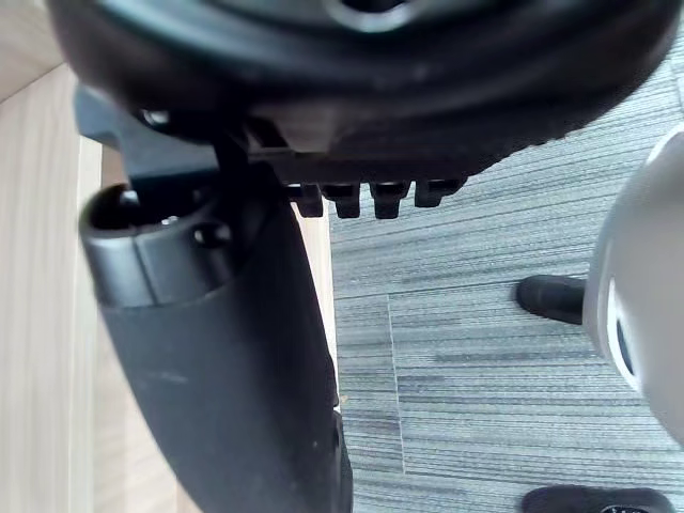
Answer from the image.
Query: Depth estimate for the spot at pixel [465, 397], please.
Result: 57.6 centimeters
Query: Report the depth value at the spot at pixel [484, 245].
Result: 59.8 centimeters
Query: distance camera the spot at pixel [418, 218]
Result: 65.2 centimeters
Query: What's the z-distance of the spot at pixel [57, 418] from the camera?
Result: 24.4 centimeters
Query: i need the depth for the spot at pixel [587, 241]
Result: 53.9 centimeters
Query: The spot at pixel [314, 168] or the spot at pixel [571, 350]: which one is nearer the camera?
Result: the spot at pixel [314, 168]
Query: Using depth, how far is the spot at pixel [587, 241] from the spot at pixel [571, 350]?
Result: 18.2 centimeters
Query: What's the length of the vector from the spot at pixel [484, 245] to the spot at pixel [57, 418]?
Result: 61.1 centimeters
